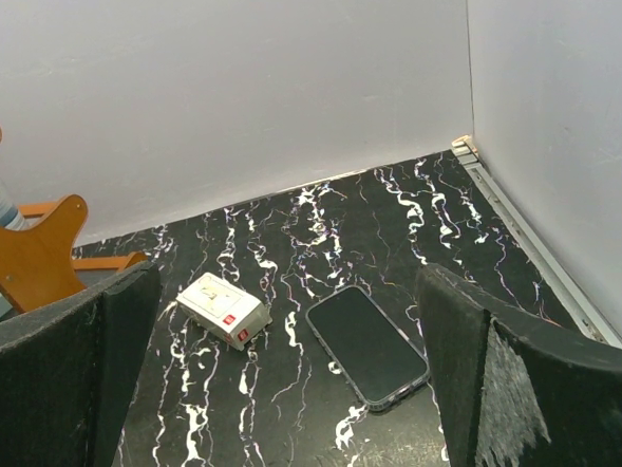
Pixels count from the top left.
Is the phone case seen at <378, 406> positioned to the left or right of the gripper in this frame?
right

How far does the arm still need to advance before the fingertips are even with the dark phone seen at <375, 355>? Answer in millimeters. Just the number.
109

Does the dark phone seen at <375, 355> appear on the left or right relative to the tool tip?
right

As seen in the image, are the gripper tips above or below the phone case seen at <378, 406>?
above

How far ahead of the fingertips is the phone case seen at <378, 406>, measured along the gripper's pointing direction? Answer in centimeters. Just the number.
5.6

